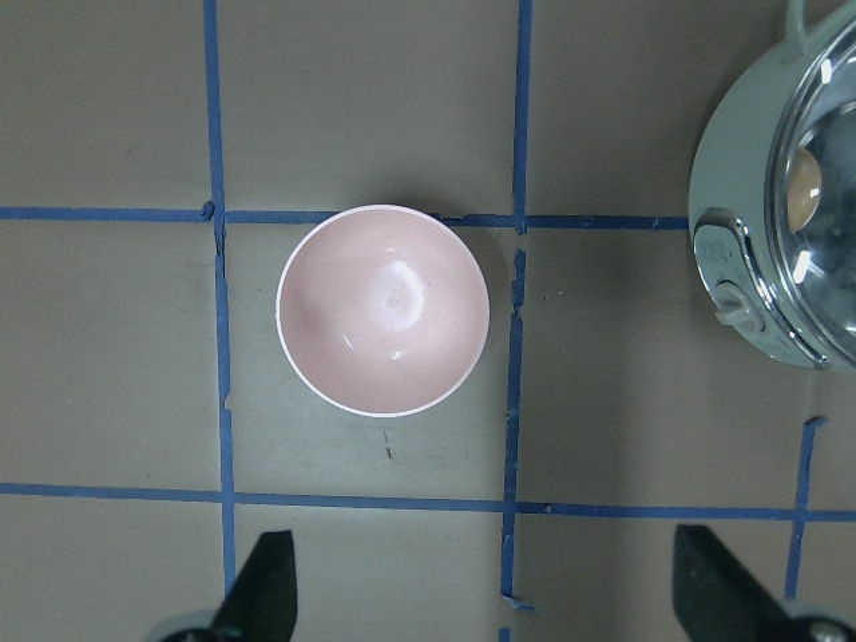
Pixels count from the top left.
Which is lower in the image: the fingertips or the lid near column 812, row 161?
In the image, the fingertips appear lower than the lid near column 812, row 161.
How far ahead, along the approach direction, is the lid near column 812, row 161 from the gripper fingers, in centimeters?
Close to 26.4 centimeters.
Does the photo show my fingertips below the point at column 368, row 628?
No.
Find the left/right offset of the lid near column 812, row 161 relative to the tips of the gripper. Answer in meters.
Just about 0.235 meters to the right.
